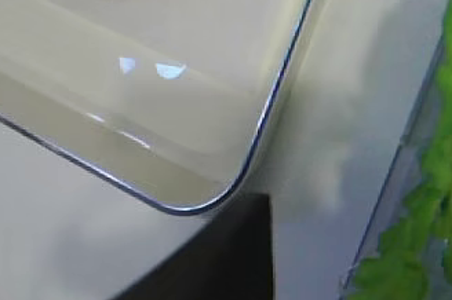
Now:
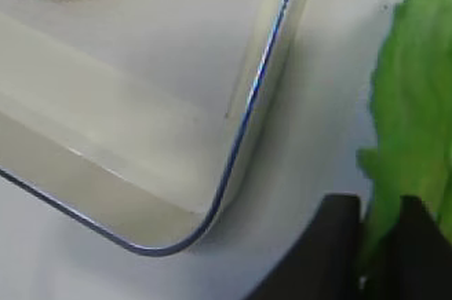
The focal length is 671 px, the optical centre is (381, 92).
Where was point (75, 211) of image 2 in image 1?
[109, 174]
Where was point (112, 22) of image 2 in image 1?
[147, 6]
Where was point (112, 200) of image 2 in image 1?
[142, 167]
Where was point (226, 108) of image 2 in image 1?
[253, 84]
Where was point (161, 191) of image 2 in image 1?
[188, 161]
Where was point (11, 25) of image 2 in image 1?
[50, 8]
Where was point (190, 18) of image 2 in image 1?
[222, 2]
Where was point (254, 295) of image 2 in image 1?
on the gripper
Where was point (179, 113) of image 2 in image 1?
[208, 89]
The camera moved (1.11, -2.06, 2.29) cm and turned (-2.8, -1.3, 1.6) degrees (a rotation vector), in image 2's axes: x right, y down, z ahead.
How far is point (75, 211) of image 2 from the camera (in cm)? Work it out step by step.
Match in image 1: (109, 174)
Lens distortion: small
Corrected for the turn = (109, 174) rotated by (2.8, 1.3, -1.6) degrees = (130, 148)
Disparity in y = 148 − 211 = -63 px
Pixels from centre = 148 − 92 = 56 px
Depth = (focal length × move down − pixels from centre × move ahead) ÷ disparity = (671 × (-2.06) − 56 × 2.29) ÷ (-63) = (-1382.26 − 128.24) ÷ (-63) = -1510.5 ÷ (-63) = 24.0 cm
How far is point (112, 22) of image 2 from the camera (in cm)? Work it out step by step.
Match in image 1: (147, 6)
Lens distortion: small
Corrected for the turn = (147, 6) rotated by (2.8, 1.3, -1.6) degrees = (160, -20)
Disparity in x = 160 − 112 = 48 px
Pixels from centre = 160 − 381 = -221 px
Depth = (focal length × move right − pixels from centre × move ahead) ÷ disparity = (671 × 1.11 − (-221) × 2.29) ÷ 48 = (744.81 − (-506.09)) ÷ 48 = 1250.9 ÷ 48 = 26.1 cm
